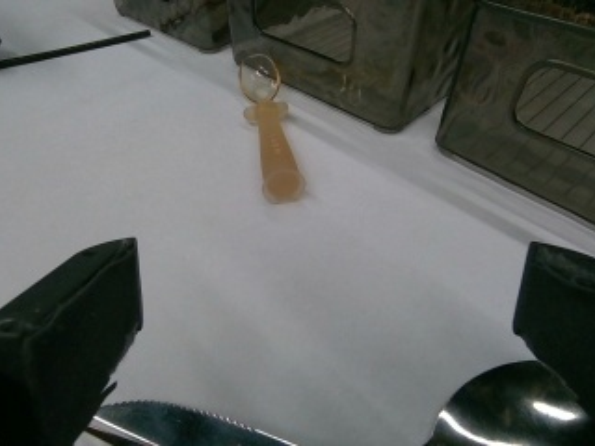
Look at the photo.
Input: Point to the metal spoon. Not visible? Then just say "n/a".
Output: (495, 409)
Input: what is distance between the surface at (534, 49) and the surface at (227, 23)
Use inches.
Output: 9.1
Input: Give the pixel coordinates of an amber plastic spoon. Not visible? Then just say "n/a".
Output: (276, 147)
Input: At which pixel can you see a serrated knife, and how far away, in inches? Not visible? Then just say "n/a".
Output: (171, 422), 5.0 inches
